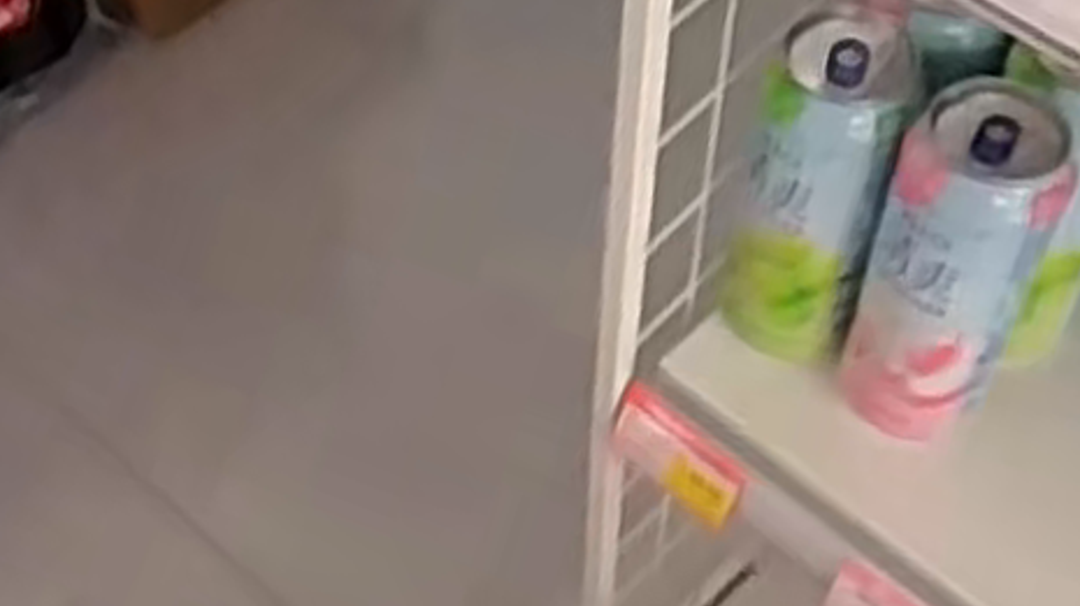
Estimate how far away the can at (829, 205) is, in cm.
71.1
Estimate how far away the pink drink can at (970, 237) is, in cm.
68.3
